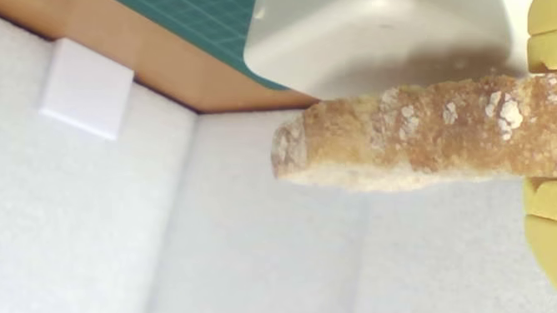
Prompt: Check if the surface at column 214, row 305 is closer to camera than the surface at column 479, row 302.
Response: No.

Prompt: What's nearer the camera in this picture, the surface at column 313, row 37 or the surface at column 39, row 258?
Response: surface at column 313, row 37

Prompt: How far from the surface at column 237, row 260 is the surface at column 313, row 37? Give it in cm. Round it.
Response: 30

Prompt: What's the distance from my viewpoint to the surface at column 82, row 306? Give it in cm. Round it.
Response: 52

Prompt: Estimate the true distance between the surface at column 39, row 258 and the surface at column 1, row 290. Give it in cm. Round it.
Response: 4

Prompt: Can you tell if the surface at column 1, row 290 is more than 31 cm away from the camera?
Response: Yes.

